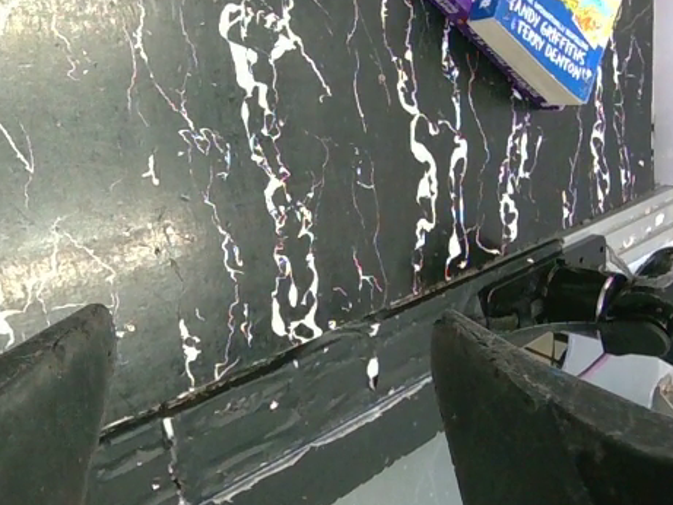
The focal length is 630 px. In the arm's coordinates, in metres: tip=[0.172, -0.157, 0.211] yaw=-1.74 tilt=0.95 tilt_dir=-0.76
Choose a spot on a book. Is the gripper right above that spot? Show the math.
Book: pixel (548, 0)
Where the gripper would land: (20, 231)
Error right in the picture: about 0.363 m
Error up in the picture: about 0.151 m
Picture right, in the arm's axes = (cos(yaw), sin(yaw)) = (cos(-1.74), sin(-1.74)) = (-0.168, -0.986)
Picture up, in the arm's axes = (-sin(yaw), cos(yaw)) = (0.986, -0.168)
Move = error right * picture right + error up * picture up = 0.363 * (-0.168, -0.986) + 0.151 * (0.986, -0.168) = (0.088, -0.383) m
New position = tip + move = (0.172, -0.157) + (0.088, -0.383) = (0.260, -0.540) m
Length of the move = sqrt(0.088^2 + (-0.383)^2) = 0.393 m
Lined up (within 0.02 m)? 0.393 >= 0.02, so no
